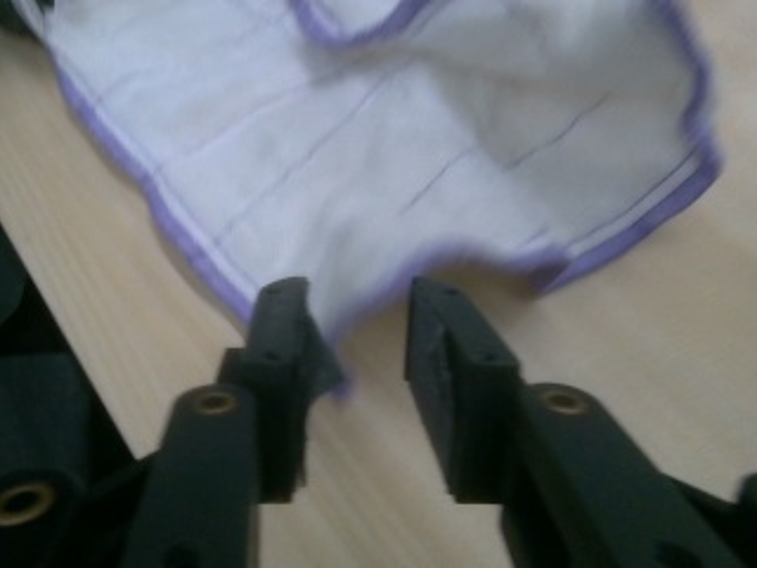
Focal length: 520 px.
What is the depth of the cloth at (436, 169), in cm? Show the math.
Real span ≈ 20.3 cm
Opposite edges: (126, 169), (717, 169)
Span in pixels = 717 - 126 = 591 px
Depth = focal length * real span / span in pixels = 520 * 20.3 / 591 = 17.9 cm
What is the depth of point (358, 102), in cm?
19.6
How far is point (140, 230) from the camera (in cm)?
18.9
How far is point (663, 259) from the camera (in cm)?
16.2
